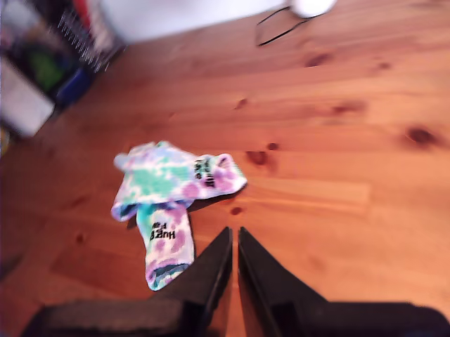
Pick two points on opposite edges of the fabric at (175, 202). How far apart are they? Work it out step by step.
Real size ≈ 14.9 cm
Edges: (137, 222), (239, 170)
Apparent size = √((239 - 137)² + (222 - 170)²) = 114 px
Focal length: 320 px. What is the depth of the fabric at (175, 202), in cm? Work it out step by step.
Depth = focal length · real size / apparent size = 320 · 14.9 / 114 = 41.8 cm
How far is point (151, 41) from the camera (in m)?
0.885
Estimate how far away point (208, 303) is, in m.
0.078
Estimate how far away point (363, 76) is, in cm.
46.5
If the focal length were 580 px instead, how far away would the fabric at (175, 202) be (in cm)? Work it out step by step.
Depth = focal length · real size / apparent size = 580 · 14.9 / 114 = 75.8 cm
